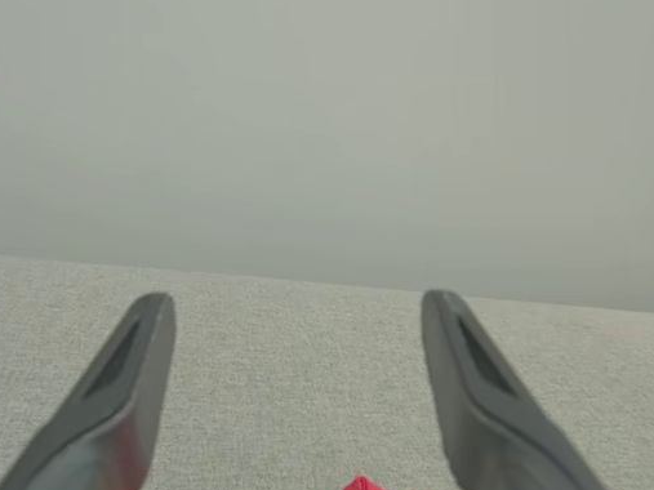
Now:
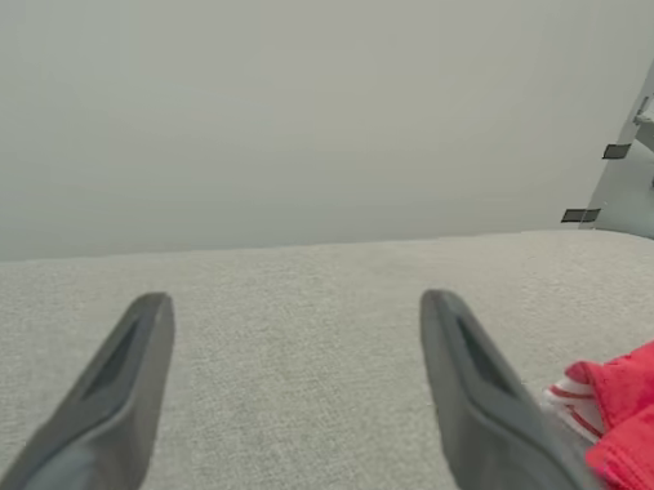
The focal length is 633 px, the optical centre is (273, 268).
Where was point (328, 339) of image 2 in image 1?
[514, 366]
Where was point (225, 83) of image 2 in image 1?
[436, 160]
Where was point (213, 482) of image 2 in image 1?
[426, 438]
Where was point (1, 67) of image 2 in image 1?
[264, 136]
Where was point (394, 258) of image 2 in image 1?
[574, 318]
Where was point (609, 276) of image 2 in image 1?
out of view
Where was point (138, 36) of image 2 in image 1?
[371, 119]
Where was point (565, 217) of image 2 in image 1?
out of view
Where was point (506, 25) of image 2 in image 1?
out of view
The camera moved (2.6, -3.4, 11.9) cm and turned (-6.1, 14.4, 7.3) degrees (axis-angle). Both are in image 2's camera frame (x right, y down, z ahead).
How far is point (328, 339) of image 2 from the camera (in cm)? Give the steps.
Match in image 1: (514, 366)
Lens distortion: small
Corrected for the turn = (514, 366) rotated by (6.1, -14.4, -7.3) degrees = (349, 274)
Parallax in y = 274 - 339 = -65 px
Pixels from centre = 274 - 268 = 6 px
Depth = (focal length * move down - pixels from centre * move ahead) / parallax = (633 * (-3.4) - 6 * 11.9) / (-65) = (-2152.2 - 71.4) / (-65) = -2223.6 / (-65) = 34.2 cm
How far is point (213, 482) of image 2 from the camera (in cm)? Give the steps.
Match in image 1: (426, 438)
Lens distortion: small
Corrected for the turn = (426, 438) rotated by (6.1, -14.4, -7.3) degrees = (278, 354)
Parallax in y = 354 - 482 = -128 px
Pixels from centre = 354 - 268 = 86 px
Depth = (focal length * move down - pixels from centre * move ahead) / parallax = (633 * (-3.4) - 86 * 11.9) / (-128) = (-2152.2 - 1023.4) / (-128) = -3175.6 / (-128) = 24.8 cm
